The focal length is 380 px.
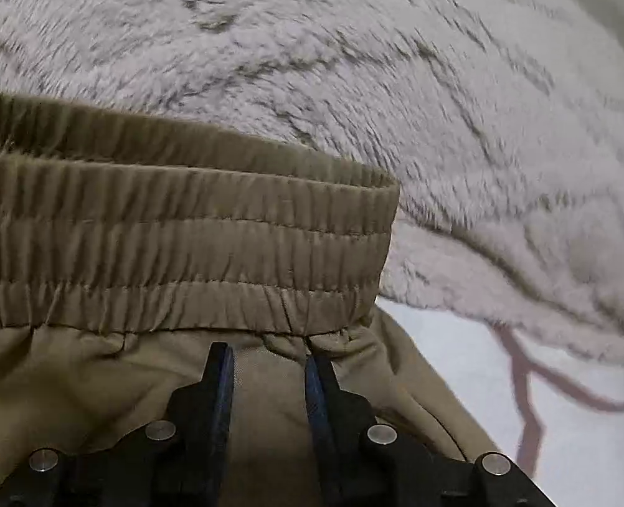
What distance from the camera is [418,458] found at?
7.0cm

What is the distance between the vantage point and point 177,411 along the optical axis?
82mm

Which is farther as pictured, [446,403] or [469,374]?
[469,374]

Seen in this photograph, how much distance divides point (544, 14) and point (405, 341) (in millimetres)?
236

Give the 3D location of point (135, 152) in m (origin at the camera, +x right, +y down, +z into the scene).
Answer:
(-0.052, -0.031, 0.104)

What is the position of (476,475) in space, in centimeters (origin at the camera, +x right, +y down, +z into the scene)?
(3.7, 4.7, 6.7)

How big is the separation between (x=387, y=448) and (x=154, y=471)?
0.159 feet

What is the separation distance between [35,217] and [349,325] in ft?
0.359

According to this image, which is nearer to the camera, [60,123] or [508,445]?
[60,123]

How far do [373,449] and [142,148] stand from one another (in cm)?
10.3

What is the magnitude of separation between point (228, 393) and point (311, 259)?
4.9cm

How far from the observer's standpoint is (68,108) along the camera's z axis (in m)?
0.092

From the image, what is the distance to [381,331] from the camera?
0.477 feet

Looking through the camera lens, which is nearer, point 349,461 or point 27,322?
point 349,461

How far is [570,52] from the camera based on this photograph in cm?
18.3

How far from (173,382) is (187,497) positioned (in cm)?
4.9

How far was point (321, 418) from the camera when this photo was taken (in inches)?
3.53

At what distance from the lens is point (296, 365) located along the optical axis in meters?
0.121

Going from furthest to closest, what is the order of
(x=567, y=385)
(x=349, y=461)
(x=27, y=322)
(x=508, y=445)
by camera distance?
1. (x=567, y=385)
2. (x=508, y=445)
3. (x=27, y=322)
4. (x=349, y=461)

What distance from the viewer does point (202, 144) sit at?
112mm

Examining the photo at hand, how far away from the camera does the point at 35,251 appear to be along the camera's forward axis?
0.091 m

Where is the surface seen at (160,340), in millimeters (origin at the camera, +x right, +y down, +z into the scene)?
(-48, 28, 114)

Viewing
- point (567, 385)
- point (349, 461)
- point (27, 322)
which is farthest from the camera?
point (567, 385)
